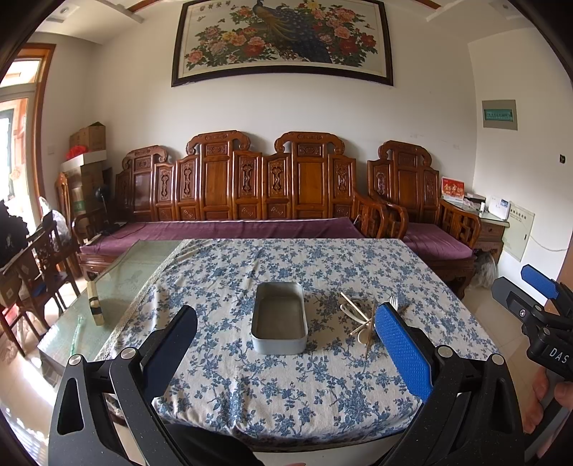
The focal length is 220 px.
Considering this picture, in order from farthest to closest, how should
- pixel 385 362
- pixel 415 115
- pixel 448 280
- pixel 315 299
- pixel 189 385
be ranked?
pixel 415 115 > pixel 448 280 > pixel 315 299 > pixel 385 362 > pixel 189 385

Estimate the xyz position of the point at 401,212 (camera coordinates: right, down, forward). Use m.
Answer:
(0.624, -0.169, 1.068)

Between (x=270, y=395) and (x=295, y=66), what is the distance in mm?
1872

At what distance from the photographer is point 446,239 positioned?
122.4 centimetres

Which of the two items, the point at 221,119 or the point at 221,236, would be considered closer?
the point at 221,236

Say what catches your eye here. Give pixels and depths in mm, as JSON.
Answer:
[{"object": "tin", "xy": [279, 323], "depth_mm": 528}]

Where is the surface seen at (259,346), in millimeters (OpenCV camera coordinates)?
(-56, 213, 424)

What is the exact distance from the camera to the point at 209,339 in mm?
467

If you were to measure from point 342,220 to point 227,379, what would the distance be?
1.354 m

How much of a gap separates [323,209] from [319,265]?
88.3 centimetres

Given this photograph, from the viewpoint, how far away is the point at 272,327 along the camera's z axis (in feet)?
1.689

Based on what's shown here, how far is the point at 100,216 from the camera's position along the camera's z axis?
52.11 inches

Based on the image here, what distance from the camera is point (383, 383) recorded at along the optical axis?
1.154 feet

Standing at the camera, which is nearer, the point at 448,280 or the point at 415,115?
the point at 448,280

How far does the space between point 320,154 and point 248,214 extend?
27.25 inches

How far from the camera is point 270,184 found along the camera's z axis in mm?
1566

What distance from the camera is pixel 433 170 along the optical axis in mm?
1506

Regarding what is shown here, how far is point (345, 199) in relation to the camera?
1.581 meters
